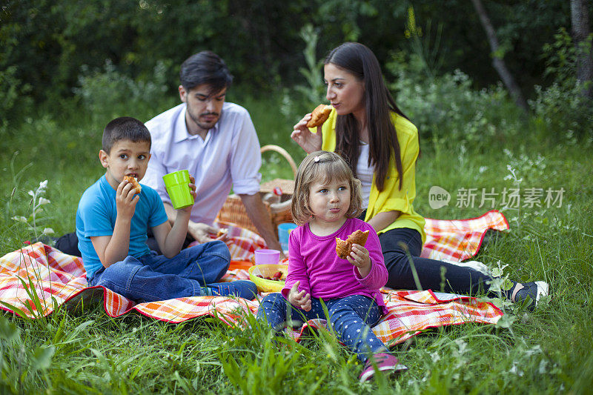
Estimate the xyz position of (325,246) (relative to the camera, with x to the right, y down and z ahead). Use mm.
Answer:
(133, 222, 2230)

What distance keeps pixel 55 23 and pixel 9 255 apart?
22.3 feet

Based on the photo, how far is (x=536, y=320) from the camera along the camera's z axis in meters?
2.17

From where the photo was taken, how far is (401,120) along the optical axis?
306 centimetres

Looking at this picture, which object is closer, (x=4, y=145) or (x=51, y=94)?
(x=4, y=145)

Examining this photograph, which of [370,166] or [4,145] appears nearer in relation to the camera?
[370,166]

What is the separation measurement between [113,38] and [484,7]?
662 centimetres

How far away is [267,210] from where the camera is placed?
3783 mm

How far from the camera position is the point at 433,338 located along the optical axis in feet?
6.66

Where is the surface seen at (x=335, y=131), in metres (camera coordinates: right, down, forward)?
(0.25, -0.42, 3.15)

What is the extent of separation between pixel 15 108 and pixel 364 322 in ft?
21.8

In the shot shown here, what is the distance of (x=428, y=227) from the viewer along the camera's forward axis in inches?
147

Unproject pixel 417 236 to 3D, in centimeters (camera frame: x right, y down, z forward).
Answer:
(73, 23, 296)

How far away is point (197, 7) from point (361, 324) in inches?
317

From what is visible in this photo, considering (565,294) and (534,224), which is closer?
(565,294)

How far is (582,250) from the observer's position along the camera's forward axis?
273 centimetres

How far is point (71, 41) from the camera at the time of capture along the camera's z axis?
9.01 metres

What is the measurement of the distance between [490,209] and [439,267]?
5.44 feet

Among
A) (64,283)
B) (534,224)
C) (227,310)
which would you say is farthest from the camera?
(534,224)

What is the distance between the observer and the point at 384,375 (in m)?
1.67

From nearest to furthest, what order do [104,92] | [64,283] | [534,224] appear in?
[64,283]
[534,224]
[104,92]

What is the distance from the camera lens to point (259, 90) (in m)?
9.76

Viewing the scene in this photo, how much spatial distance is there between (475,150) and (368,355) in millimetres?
4165
